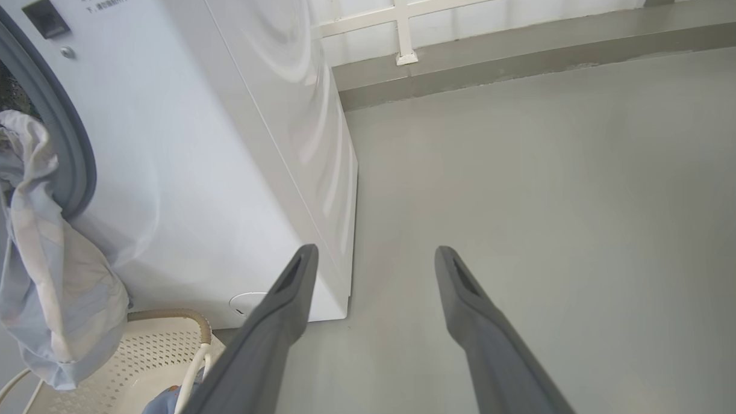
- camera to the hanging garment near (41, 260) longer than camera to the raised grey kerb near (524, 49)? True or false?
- false
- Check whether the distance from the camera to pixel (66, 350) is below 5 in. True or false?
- false
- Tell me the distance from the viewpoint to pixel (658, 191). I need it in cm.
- 48.5 cm
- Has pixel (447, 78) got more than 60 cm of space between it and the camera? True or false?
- true
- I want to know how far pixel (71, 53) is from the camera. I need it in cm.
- 19.4 cm
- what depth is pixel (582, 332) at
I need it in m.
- 0.377 m
